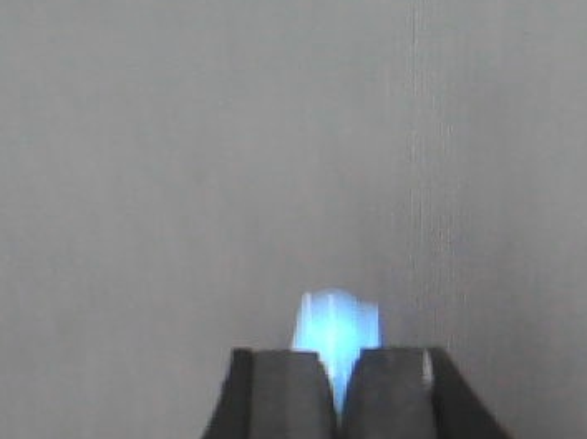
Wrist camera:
true distance the spot at pixel 559,52 to the spot at pixel 412,163 ... 4.1 inches
lens-to-spot at pixel 412,163 distance ... 15.2 inches
the spot at pixel 58,14 vs the spot at pixel 553,184 farther ... the spot at pixel 58,14
farther one between the spot at pixel 466,337 and the spot at pixel 559,52 ... the spot at pixel 559,52
the spot at pixel 85,380 observed depth ... 14.0 inches
point-to-point distance the spot at pixel 559,5–the spot at pixel 466,337 ... 7.7 inches
direct distance the spot at pixel 58,14–the spot at pixel 85,380 ... 8.6 inches
the spot at pixel 559,5 depth ... 16.8 inches
